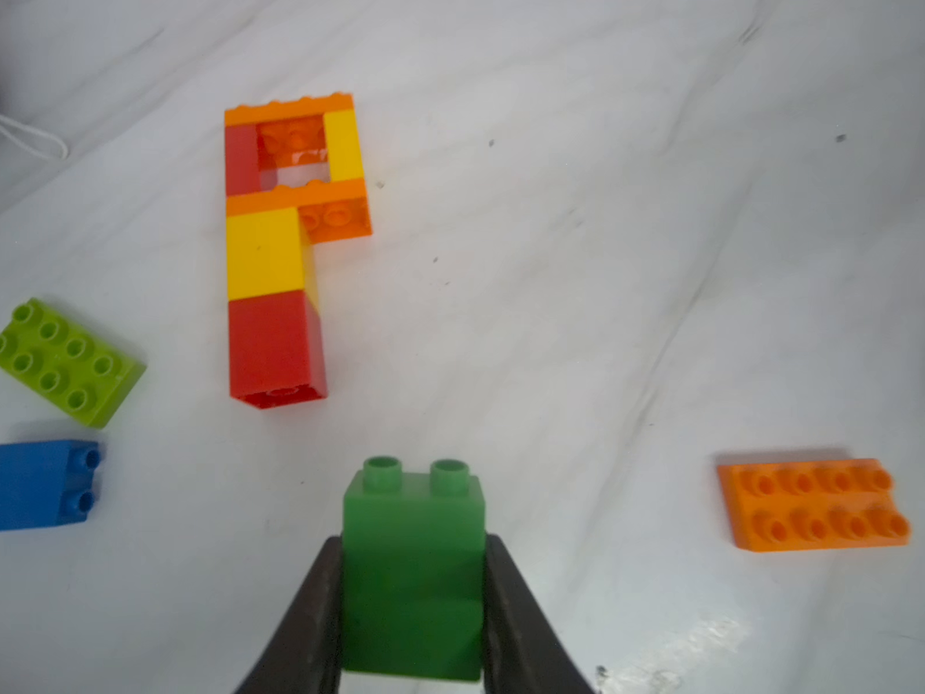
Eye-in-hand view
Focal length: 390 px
As the crow flies, the blue brick at pixel <30, 481> to the green brick at pixel <50, 353> is 2 in.
The photo places the blue brick at pixel <30, 481> at a depth of 6 in.
In this image, the depth of the green brick at pixel <50, 353> is roughly 7 in.
